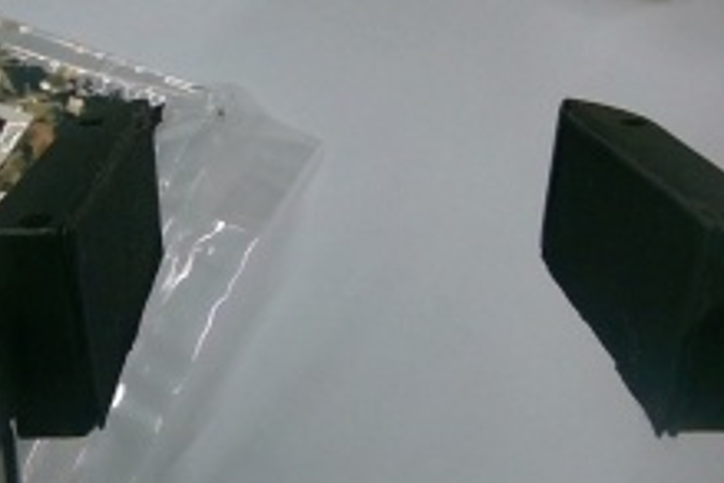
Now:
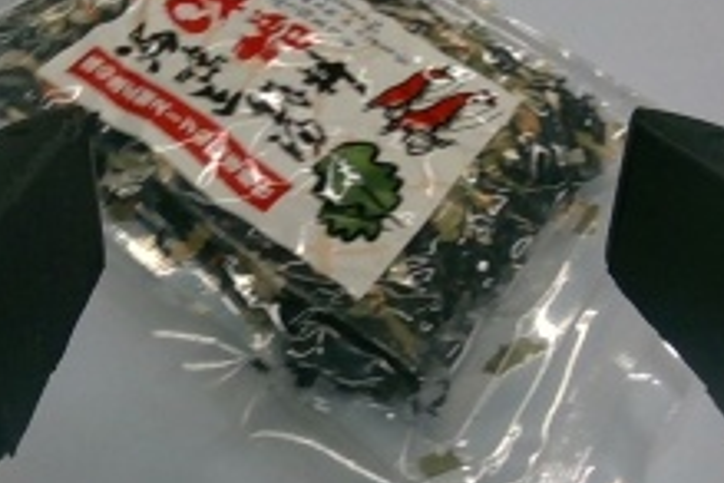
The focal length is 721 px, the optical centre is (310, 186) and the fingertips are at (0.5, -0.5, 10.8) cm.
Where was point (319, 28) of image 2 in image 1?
out of view
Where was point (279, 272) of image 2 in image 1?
out of view
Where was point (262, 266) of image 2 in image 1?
out of view
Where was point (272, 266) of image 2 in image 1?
out of view
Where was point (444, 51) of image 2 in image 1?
out of view
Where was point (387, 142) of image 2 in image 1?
out of view
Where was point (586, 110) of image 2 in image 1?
[109, 106]
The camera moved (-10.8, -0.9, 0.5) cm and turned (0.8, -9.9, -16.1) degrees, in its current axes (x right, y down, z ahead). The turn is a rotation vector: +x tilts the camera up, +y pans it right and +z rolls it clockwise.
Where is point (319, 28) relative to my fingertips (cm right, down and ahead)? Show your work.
Same point in image 1: out of view, so can't triangulate
Depth by eye ≈ 24.0 cm
Right of the camera = (x − centre x) × depth / focal length = (319 − 310) × 24.0 / 721 = 0.3 cm
Down from the camera = (y − centre y) × depth / focal length = (28 − 186) × 24.0 / 721 = -5.3 cm
Offset = (right, down, depth) − fingertips = (0.3, -5.3, 24.0) − (0.5, -0.5, 10.8) = (-0.2, -4.8, 13.2) cm
Between the fingers? no
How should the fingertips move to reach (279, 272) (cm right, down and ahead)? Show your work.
Same point in image 1: out of view, so can't triangulate
Depth by eye ≈ 18.2 cm
Right of the camera = (x − centre x) × depth / focal length = (279 − 310) × 18.2 / 721 = -0.8 cm
Down from the camera = (y − centre y) × depth / focal length = (272 − 186) × 18.2 / 721 = 2.2 cm
Offset = (right, down, depth) − fingertips = (-0.8, 2.2, 18.2) − (0.5, -0.5, 10.8) = (-1.3, 2.7, 7.4) cm
Between the fingers? no
